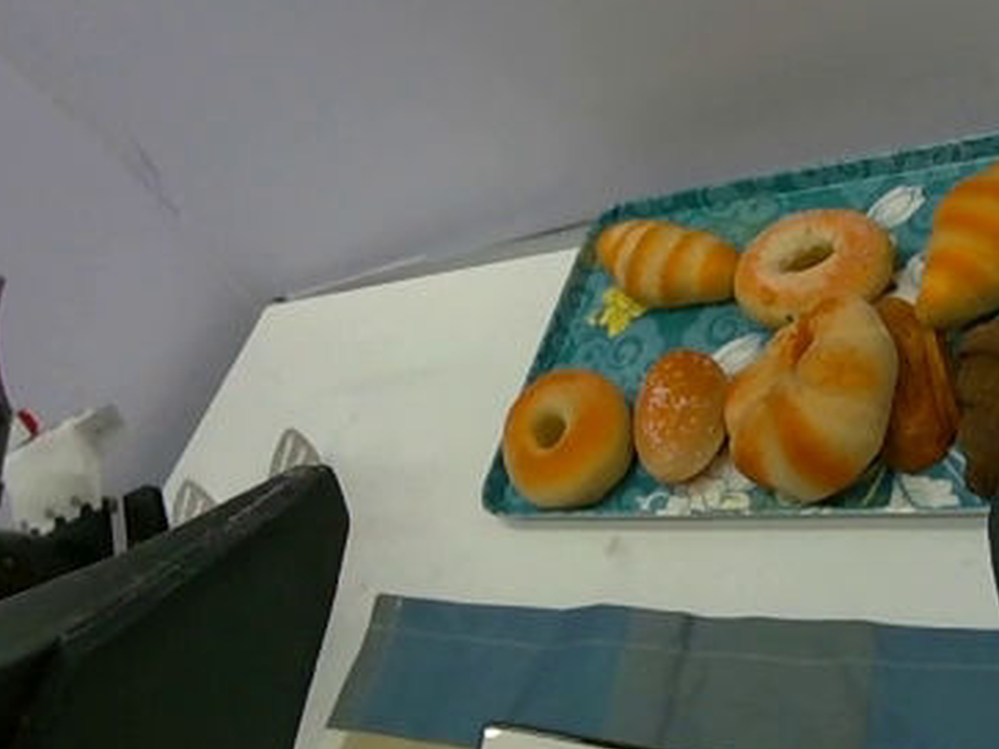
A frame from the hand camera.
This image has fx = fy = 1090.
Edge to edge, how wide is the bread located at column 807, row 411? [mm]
101
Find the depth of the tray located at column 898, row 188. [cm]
68.4
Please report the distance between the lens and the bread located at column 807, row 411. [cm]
52.6
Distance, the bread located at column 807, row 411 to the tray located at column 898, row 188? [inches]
8.6
